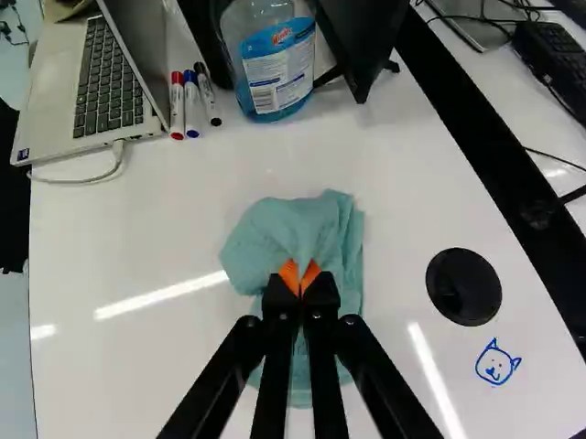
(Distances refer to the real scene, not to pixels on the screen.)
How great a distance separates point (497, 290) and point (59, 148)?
608 mm

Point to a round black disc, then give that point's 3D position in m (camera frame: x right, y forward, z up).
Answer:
[464,287], at (0.194, 0.259, -0.071)

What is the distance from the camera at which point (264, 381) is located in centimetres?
9.4

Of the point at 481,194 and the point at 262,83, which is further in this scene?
the point at 481,194

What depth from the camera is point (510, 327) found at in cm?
24.4

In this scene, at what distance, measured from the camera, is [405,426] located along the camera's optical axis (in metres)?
0.078

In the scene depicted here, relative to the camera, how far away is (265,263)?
0.190 metres

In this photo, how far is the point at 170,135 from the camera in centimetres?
31.0

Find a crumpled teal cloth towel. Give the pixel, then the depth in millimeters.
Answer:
(274, 240), 195 millimeters

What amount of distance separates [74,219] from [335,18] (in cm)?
42.7

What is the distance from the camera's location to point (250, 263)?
0.192 meters

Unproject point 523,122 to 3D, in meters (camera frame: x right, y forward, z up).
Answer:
(0.336, 0.322, 0.159)

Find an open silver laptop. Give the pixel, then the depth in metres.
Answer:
(78, 101), 0.325 metres

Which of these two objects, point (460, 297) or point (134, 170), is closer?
point (460, 297)

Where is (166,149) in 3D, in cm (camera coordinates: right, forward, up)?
(-19.4, 31.5, 11.2)

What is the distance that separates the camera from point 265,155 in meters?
0.313

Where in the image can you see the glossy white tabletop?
(136, 238)

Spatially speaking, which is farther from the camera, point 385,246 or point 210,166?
point 210,166

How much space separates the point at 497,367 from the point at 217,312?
0.315 meters

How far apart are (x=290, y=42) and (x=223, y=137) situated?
0.150 m

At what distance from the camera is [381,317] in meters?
0.249
